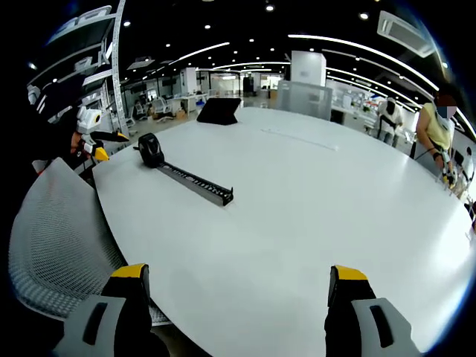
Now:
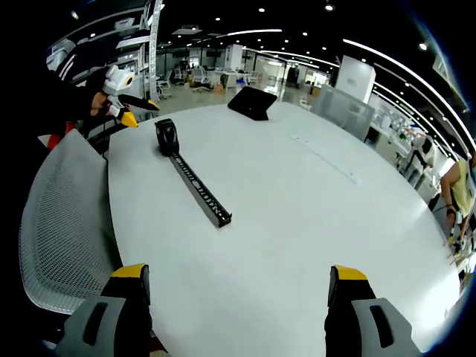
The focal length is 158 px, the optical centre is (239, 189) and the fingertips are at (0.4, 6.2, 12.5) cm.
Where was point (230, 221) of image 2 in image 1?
[232, 197]
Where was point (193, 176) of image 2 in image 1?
[185, 174]
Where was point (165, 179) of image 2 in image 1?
[156, 185]
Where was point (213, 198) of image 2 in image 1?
[210, 184]
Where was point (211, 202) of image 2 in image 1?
[209, 187]
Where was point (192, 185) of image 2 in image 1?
[186, 180]
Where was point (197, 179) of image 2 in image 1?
[189, 175]
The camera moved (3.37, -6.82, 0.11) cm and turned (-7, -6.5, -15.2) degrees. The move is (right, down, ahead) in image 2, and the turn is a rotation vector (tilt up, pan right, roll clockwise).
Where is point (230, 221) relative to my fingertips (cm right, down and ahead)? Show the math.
Match in image 1: (232, 197)
Lens distortion: small
Corrected for the turn = (232, 197) rotated by (7, 6.5, 15.2) degrees = (250, 178)
Disparity in y = 178 − 221 = -43 px
Pixels from centre = 178 − 189 = -11 px
Depth = (focal length × move down − pixels from centre × move ahead) / disparity = (158 × (-6.82) − (-11) × 0.11) / (-43) = (-1077.56 − (-1.21)) / (-43) = -1076.35 / (-43) = 25.0 cm
Right of the camera = (x − centre x) × depth / focal length = (230 − 239) × 25.0 / 158 = -1.4 cm
Down from the camera = (y − centre y) × depth / focal length = (221 − 189) × 25.0 / 158 = 5.1 cm
From the fingertips = (right, down, depth) − fingertips = (-1.4, 5.1, 25.0) − (0.4, 6.2, 12.5) = (-1.8, -1.1, 12.5) cm
If I closed now, would that point be between the fingertips? no
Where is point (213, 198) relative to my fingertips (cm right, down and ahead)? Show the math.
Match in image 1: (210, 184)
Lens distortion: small
Corrected for the turn = (210, 184) rotated by (7, 6.5, 15.2) degrees = (233, 160)
Disparity in y = 160 − 198 = -38 px
Pixels from centre = 160 − 189 = -29 px
Depth = (focal length × move down − pixels from centre × move ahead) / disparity = (158 × (-6.82) − (-29) × 0.11) / (-38) = (-1077.56 − (-3.19)) / (-38) = -1074.37 / (-38) = 28.3 cm
Right of the camera ≈ -4.8 cm
Down from the camera ≈ 1.7 cm
From the fingertips = (right, down, depth) − fingertips = (-4.8, 1.7, 28.3) − (0.4, 6.2, 12.5) = (-5.2, -4.5, 15.8) cm
If I closed now, would that point be between the fingertips? no
